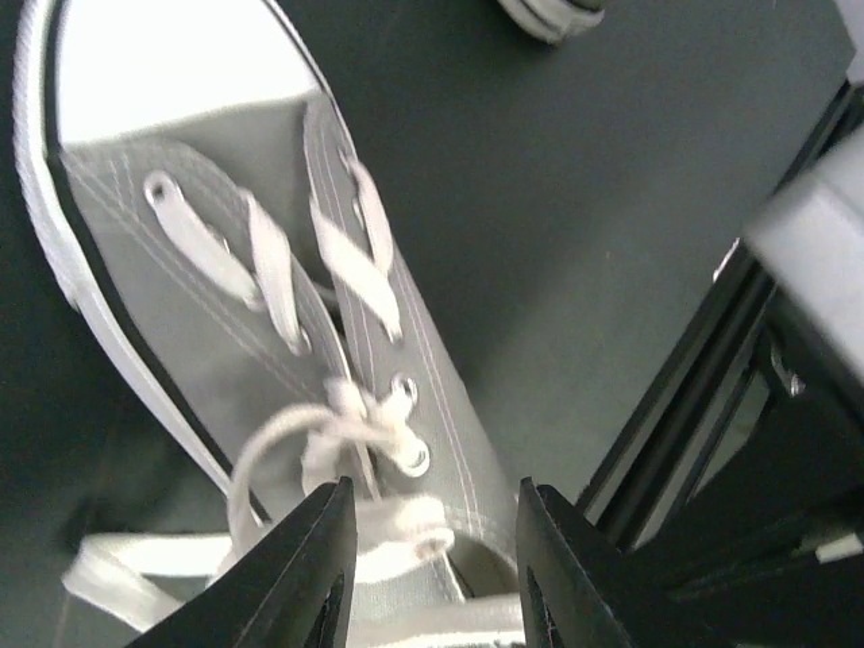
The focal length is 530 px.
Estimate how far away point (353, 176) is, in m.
0.143
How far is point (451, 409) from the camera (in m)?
0.144
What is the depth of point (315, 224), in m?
0.131
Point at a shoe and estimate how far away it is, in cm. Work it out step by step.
Location: (550, 20)
Endpoints: (516, 22), (600, 22)
Size in the image = 600 - 516 = 84 px
Real size: about 4.1 cm
Distance = focal length * real size / size in the image = 530 * 4.1 / 84 = 25.9 cm
